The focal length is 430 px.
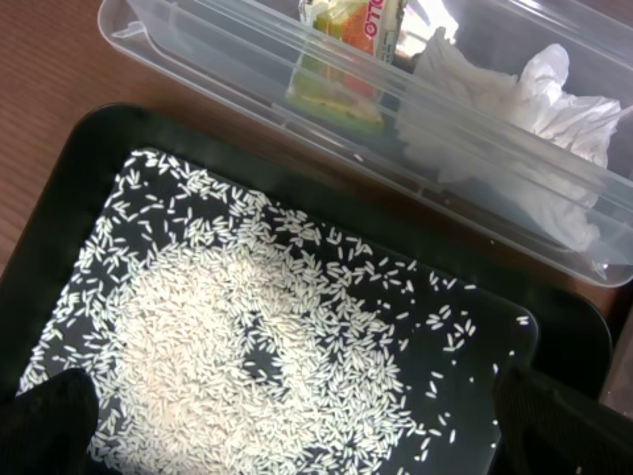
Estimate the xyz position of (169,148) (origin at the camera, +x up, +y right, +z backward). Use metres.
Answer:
(0.049, -0.081, -0.232)

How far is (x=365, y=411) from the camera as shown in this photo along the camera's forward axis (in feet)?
0.746

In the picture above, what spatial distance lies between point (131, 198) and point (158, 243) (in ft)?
0.097

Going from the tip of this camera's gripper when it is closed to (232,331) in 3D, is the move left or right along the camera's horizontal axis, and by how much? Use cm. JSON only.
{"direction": "left", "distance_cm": 3.8}

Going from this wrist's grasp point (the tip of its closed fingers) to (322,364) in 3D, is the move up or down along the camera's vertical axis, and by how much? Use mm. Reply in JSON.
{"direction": "down", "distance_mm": 34}

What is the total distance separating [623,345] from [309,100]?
0.214 metres

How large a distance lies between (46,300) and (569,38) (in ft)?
1.074

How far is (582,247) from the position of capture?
23.5cm

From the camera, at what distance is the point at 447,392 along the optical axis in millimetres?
232

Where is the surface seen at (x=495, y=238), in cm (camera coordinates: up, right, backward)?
(0.0, 9.8, -24.1)

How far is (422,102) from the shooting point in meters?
0.147

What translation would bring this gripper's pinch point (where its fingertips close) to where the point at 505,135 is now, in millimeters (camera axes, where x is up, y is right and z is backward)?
(67, 68, -47)

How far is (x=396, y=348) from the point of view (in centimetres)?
23.2

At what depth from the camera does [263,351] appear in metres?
0.227

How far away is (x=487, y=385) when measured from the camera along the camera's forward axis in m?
0.234

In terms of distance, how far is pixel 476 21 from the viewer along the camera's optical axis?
25.3 cm

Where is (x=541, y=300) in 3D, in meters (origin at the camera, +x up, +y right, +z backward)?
(-0.032, 0.115, -0.225)

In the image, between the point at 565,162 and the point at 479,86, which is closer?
the point at 565,162

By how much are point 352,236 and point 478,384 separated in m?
0.104

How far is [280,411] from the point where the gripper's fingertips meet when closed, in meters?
0.142

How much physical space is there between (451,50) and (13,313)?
0.259 meters

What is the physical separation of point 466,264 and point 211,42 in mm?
173

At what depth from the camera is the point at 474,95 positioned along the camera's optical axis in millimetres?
219

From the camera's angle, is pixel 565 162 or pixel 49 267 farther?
pixel 49 267
